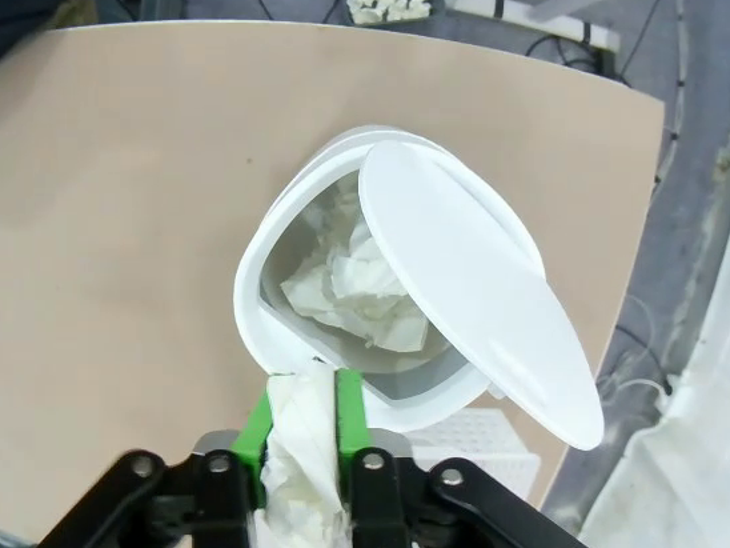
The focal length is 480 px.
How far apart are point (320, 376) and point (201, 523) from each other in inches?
2.50

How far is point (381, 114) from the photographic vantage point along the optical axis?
0.31 meters

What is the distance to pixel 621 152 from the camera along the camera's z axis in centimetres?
32.1

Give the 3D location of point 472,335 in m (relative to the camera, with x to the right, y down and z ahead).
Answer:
(0.024, 0.013, 0.104)

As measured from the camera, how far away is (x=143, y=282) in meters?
0.35

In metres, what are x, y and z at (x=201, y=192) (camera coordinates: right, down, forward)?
(-0.114, -0.058, 0.325)

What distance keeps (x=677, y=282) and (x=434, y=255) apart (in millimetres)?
1530

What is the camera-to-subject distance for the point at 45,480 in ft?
1.40

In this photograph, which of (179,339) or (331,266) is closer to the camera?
(331,266)

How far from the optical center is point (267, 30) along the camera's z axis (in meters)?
0.29

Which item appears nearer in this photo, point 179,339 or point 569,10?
point 179,339

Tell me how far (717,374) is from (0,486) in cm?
169.6

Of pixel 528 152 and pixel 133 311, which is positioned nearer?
pixel 528 152

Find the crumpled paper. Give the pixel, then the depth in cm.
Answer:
(301, 452), 11.4 cm

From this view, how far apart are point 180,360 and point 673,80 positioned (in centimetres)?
140.9

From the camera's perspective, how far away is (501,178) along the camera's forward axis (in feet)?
1.07

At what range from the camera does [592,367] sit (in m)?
0.39

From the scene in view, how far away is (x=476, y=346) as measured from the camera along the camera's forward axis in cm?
10.2
